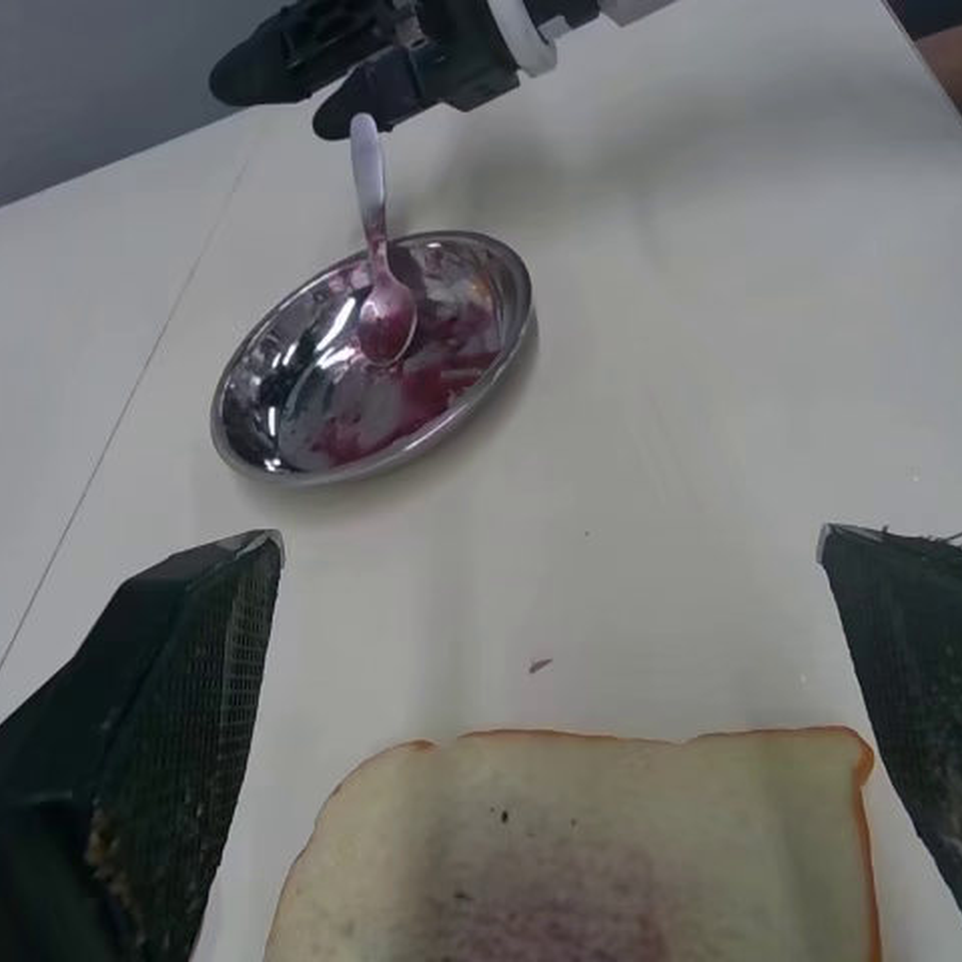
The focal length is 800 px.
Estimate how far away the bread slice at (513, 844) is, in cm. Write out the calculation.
Physical size ≈ 13.2 cm
Endpoints: (309, 844), (868, 844)
Size in the image = 868 − 309 = 559 px
Depth = focal length × physical size / size in the image = 800 × 13.2 / 559 = 18.9 cm
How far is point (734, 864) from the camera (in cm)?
16.8
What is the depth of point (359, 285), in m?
0.357
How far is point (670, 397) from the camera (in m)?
0.274
